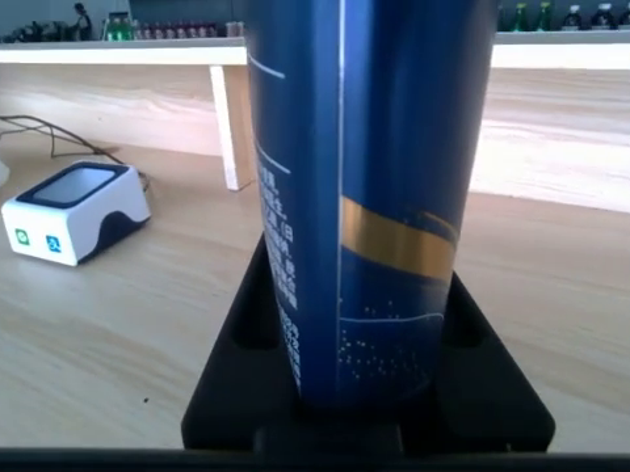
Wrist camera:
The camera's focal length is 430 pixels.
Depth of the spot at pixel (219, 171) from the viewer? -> around 62.1 cm
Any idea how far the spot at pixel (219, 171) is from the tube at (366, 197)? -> around 59.2 cm
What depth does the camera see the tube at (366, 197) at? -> around 5.4 cm
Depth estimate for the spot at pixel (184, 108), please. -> around 65.8 cm
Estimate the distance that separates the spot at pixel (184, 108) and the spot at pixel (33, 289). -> around 36.5 cm
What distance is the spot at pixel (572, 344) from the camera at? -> around 29.1 cm
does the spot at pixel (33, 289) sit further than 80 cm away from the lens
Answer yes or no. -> no
